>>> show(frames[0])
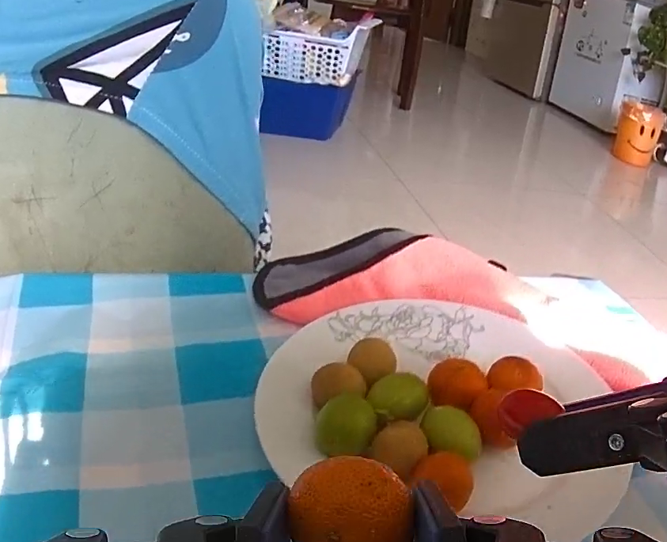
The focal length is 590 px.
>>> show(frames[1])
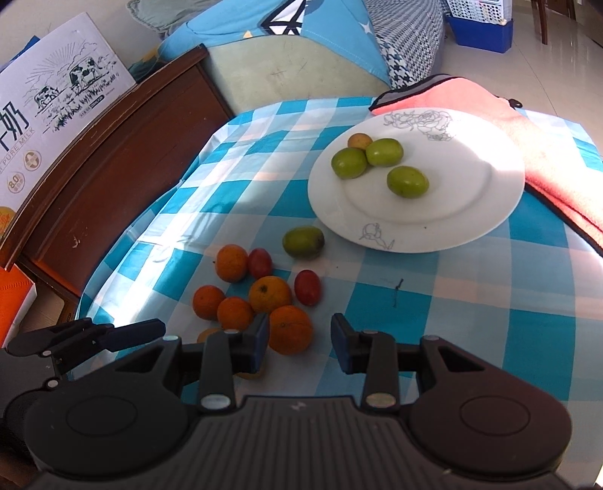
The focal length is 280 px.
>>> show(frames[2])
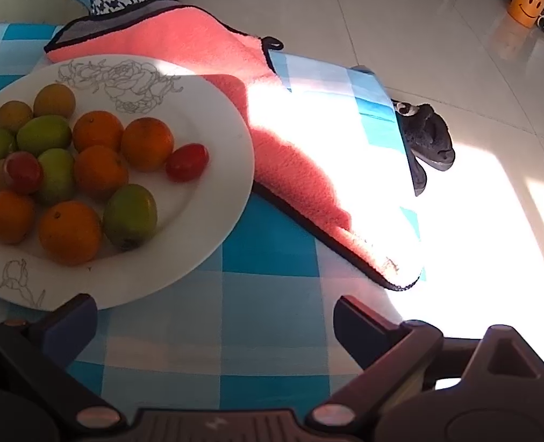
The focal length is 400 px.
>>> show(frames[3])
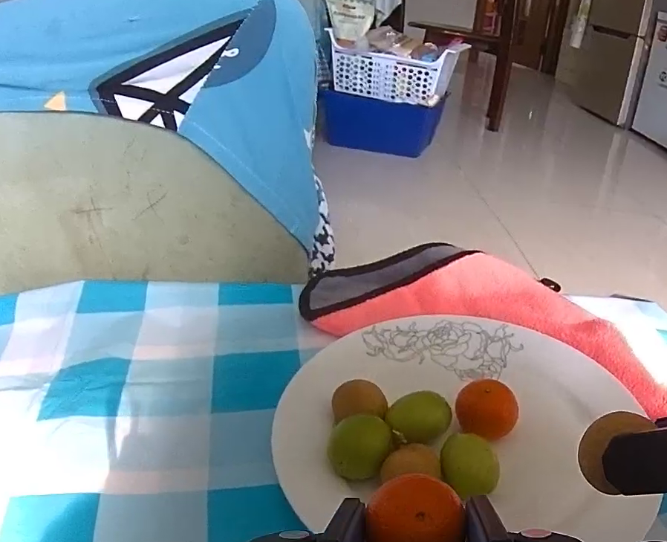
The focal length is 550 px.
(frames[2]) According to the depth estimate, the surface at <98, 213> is 0.206 metres from the camera.
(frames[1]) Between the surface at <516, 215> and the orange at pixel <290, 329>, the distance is 0.198 metres.
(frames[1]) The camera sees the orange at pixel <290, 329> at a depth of 0.172 metres.
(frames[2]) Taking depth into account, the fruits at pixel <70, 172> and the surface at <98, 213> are 0.028 metres apart.
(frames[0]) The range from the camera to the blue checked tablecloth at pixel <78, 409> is 0.301 metres.
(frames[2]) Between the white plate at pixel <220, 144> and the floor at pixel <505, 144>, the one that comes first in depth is the white plate.
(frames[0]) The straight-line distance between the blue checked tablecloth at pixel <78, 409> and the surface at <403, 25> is 2.318 metres.
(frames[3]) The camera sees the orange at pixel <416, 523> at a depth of 0.130 metres.
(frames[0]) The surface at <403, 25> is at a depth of 2.297 metres.
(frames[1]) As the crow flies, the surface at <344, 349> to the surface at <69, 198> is 0.398 metres.
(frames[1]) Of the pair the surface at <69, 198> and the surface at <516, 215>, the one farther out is the surface at <69, 198>.
